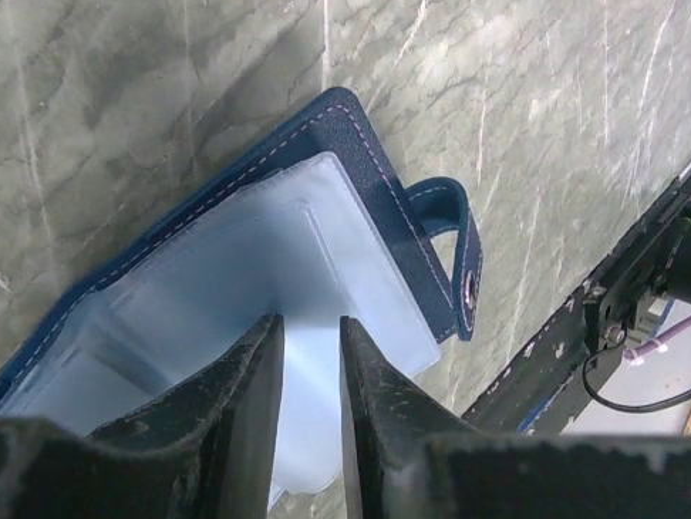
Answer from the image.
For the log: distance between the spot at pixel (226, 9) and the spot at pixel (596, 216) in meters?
0.247 m.

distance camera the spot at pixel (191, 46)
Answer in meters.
0.125 m.

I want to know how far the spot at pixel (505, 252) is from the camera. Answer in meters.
0.252 m.

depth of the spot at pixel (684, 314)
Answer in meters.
0.493 m.

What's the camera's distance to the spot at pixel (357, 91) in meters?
0.162 m.

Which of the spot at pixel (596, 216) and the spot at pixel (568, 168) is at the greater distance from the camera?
The spot at pixel (596, 216).

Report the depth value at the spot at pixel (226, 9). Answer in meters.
0.127 m.

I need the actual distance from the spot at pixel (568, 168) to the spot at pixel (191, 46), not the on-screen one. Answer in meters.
0.199 m.

